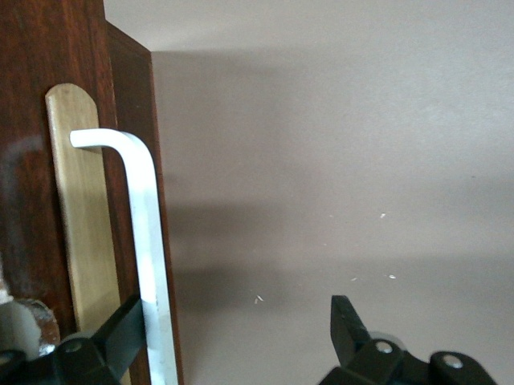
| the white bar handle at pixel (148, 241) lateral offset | 0.036 meters left |
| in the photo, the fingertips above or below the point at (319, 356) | above |
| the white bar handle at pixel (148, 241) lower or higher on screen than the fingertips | higher |
